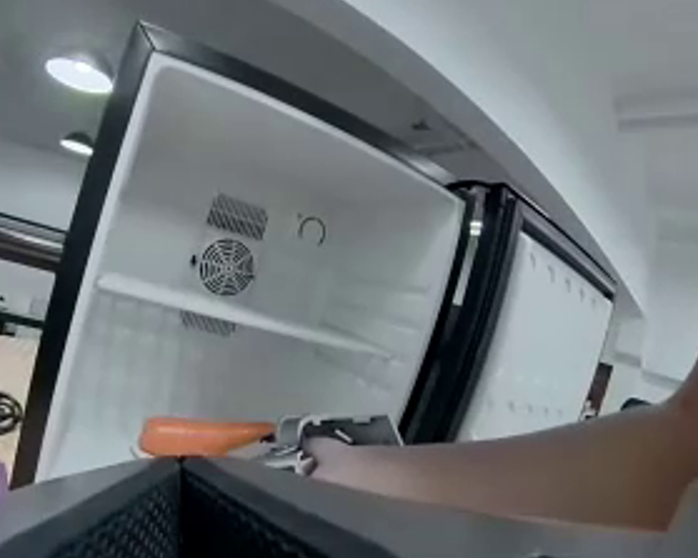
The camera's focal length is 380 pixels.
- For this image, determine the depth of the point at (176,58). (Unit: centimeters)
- 22 cm
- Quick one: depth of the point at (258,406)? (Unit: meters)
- 0.54 m
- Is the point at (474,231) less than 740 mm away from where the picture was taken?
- yes
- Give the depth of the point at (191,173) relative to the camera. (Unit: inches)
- 16 in
